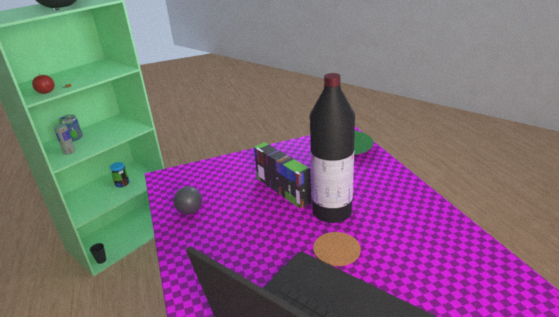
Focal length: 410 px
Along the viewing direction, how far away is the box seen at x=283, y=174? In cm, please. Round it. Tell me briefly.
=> Roughly 93cm.
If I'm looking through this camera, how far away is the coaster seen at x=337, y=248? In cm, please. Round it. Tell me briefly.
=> About 81cm from the camera.
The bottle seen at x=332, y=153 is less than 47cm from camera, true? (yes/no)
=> No
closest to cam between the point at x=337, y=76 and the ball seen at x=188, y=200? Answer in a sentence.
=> That would be the point at x=337, y=76.
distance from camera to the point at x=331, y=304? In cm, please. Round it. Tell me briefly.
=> Somewhere near 69cm.
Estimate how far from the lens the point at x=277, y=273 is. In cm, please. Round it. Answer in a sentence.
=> It's roughly 75cm from the lens.
